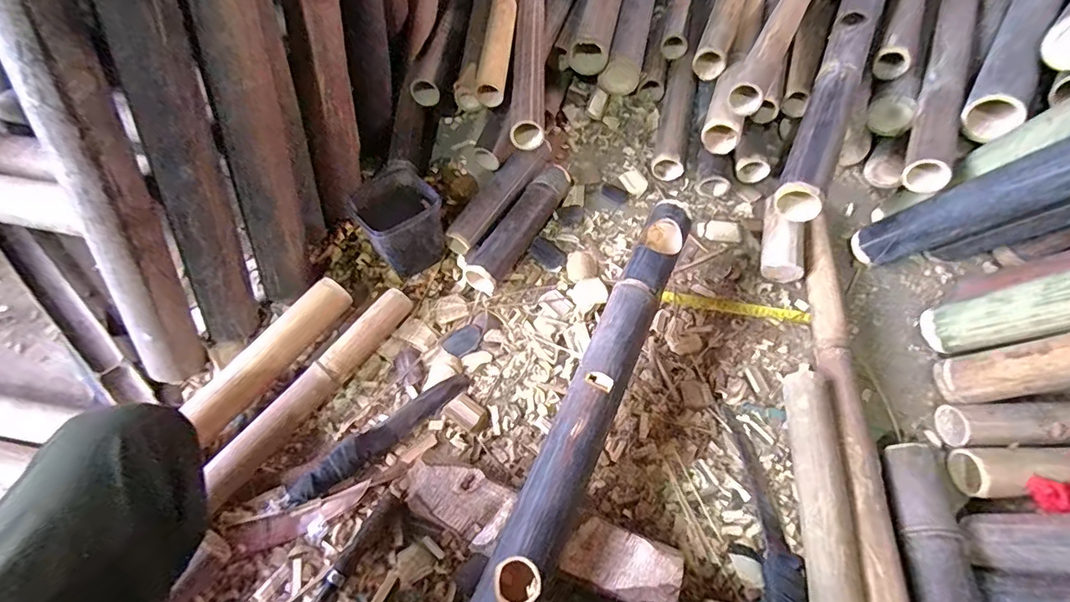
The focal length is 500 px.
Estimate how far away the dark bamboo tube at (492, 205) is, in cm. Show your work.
Edge pixels: (545, 140), (450, 249)
Real span: about 25.1 cm
Span in pixels = sqrt((545 - 450)^2 + (249 - 140)^2) = 145 px
Distance from the camera = focal length * real span / span in pixels = 500 * 25.1 / 145 = 86.6 cm
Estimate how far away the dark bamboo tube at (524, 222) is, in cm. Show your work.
Edge pixels: (563, 167), (472, 287)
Real span: about 24.9 cm
Span in pixels = sqrt((563 - 472)^2 + (287 - 167)^2) = 151 px
Distance from the camera = focal length * real span / span in pixels = 500 * 24.9 / 151 = 82.5 cm
